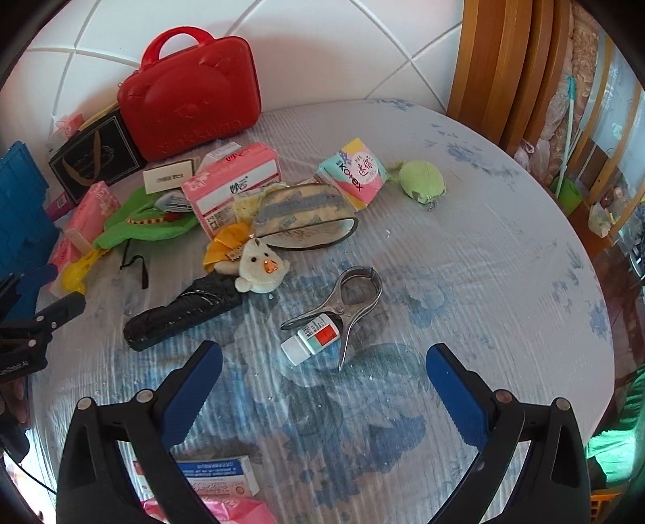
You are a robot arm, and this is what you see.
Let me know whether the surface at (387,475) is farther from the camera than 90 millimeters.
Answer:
yes
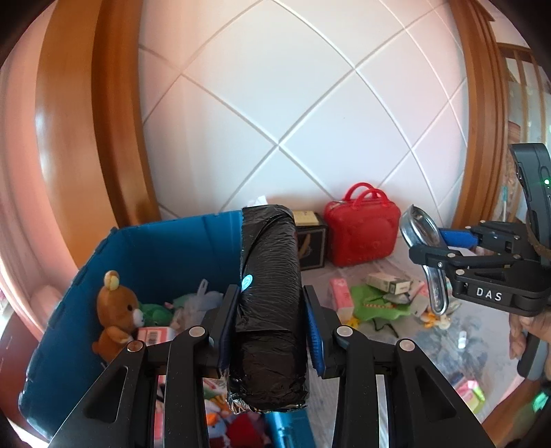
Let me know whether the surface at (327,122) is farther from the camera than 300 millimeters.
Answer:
yes
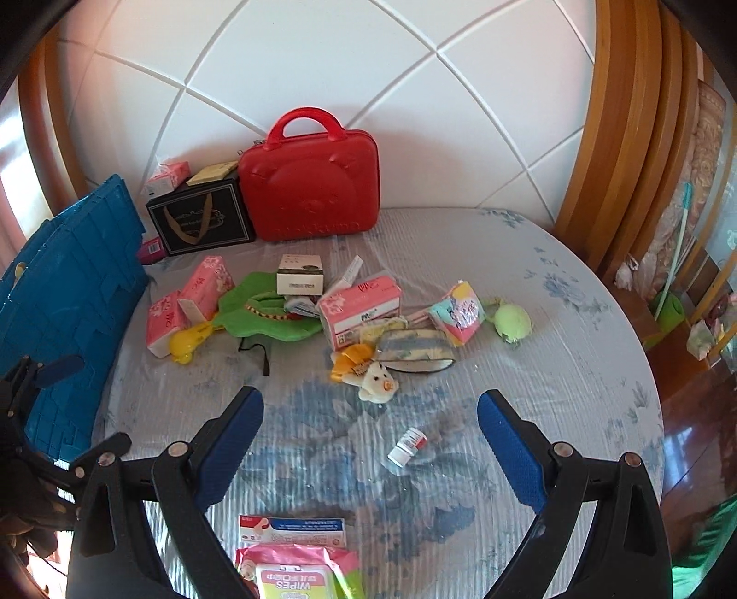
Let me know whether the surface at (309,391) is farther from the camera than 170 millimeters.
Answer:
yes
